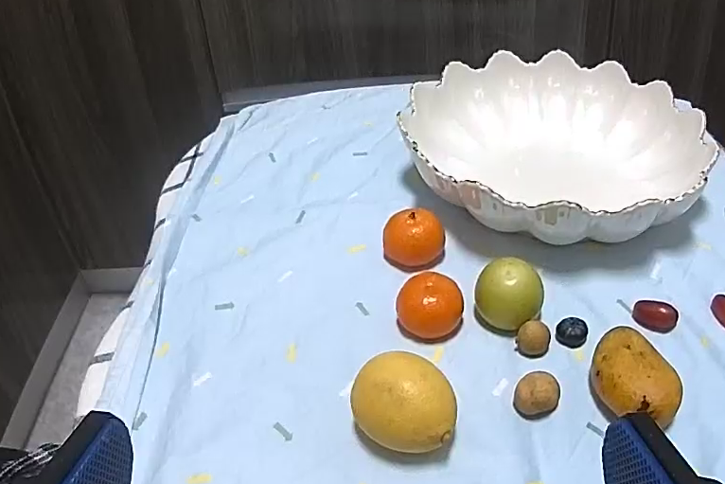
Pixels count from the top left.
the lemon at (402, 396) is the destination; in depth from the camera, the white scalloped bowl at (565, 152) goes closer
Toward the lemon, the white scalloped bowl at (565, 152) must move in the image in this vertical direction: down.
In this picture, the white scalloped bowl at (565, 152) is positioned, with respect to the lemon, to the right.
